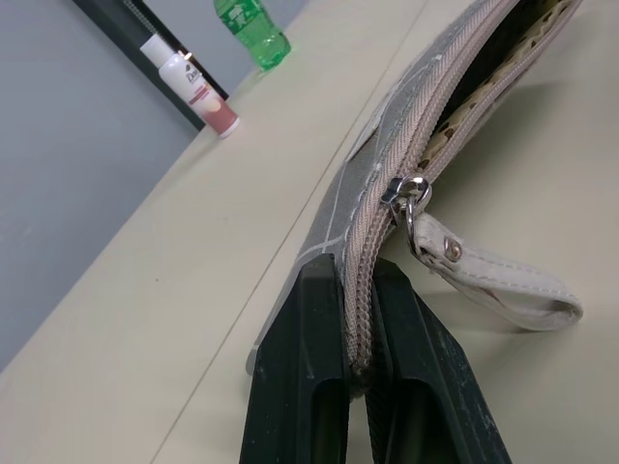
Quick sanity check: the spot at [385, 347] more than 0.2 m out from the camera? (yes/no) No
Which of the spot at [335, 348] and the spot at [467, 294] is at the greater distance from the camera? The spot at [467, 294]
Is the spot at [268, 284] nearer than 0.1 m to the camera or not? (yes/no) No
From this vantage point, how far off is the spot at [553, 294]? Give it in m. 0.096 m
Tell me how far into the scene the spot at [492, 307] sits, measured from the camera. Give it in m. 0.096 m
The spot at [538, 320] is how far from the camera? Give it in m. 0.106 m
